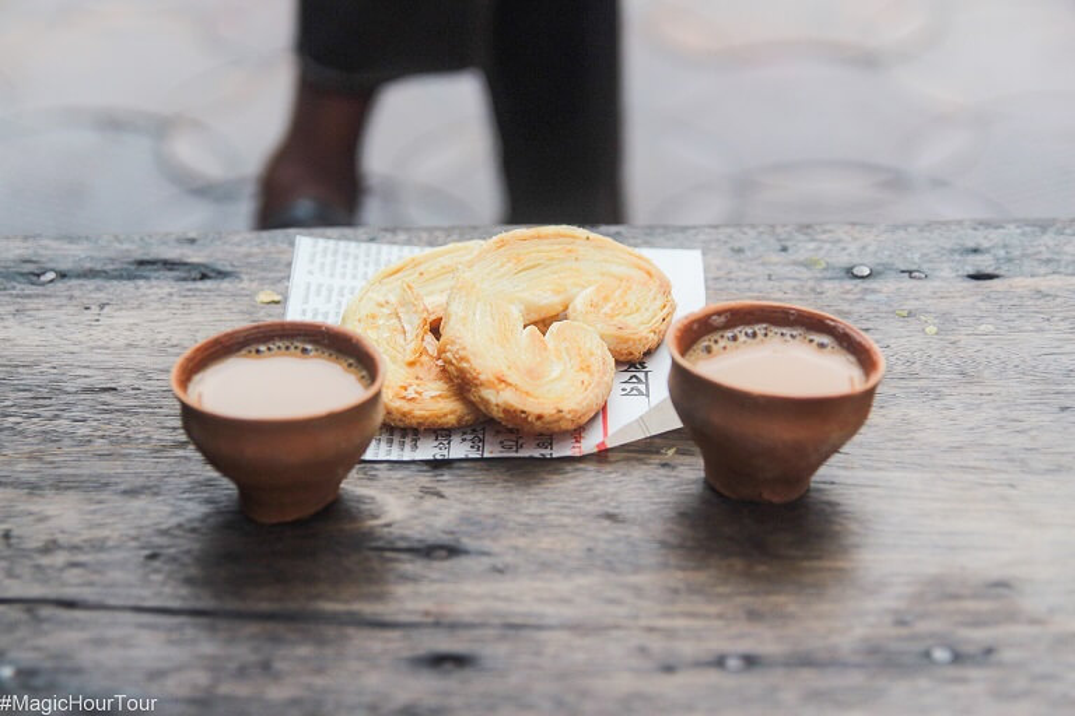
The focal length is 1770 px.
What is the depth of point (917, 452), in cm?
61.1
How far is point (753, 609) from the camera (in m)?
0.536
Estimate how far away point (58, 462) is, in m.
0.603
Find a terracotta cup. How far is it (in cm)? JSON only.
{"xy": [766, 421], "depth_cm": 55.5}
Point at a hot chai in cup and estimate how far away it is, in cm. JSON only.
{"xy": [282, 410], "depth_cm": 56.2}
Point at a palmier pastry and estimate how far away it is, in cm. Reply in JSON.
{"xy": [571, 344], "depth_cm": 63.7}
